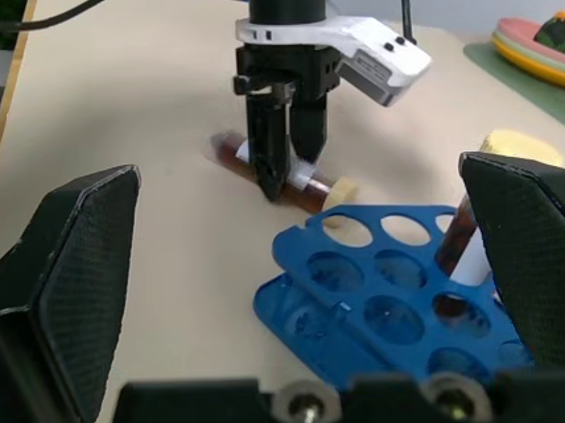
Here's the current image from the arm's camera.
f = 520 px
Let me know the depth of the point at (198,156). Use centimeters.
37.5

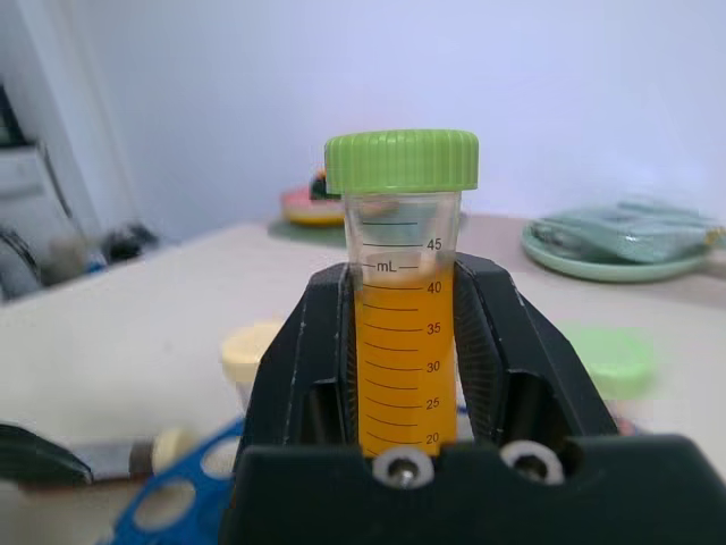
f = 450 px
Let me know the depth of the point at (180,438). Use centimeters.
26.4

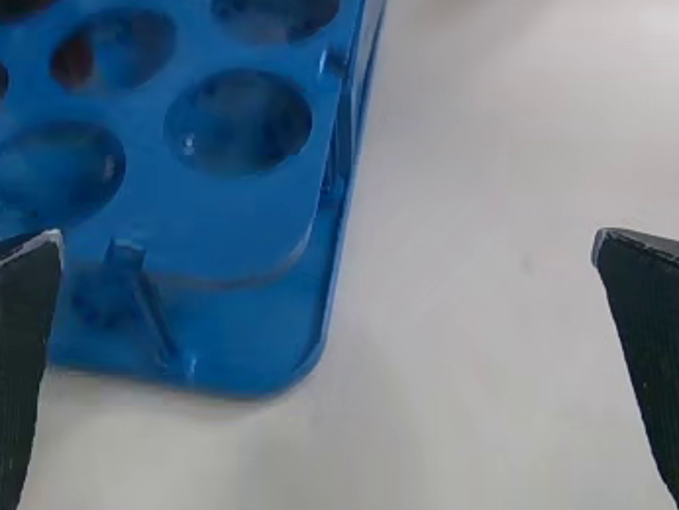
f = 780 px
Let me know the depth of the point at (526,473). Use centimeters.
15.4

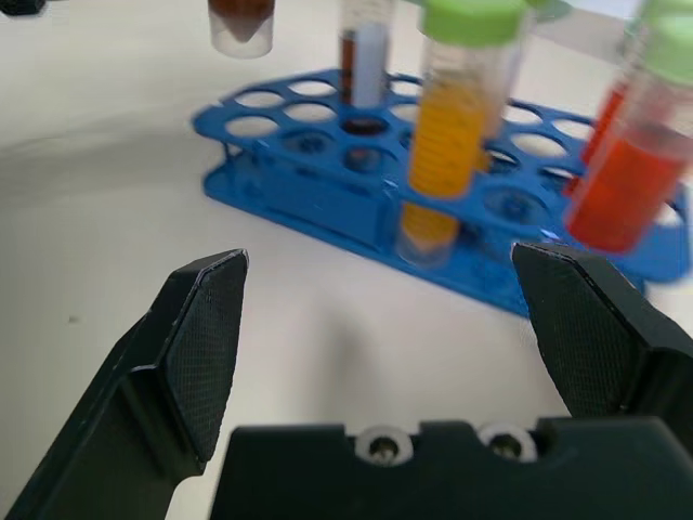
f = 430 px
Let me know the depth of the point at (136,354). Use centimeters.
6.2

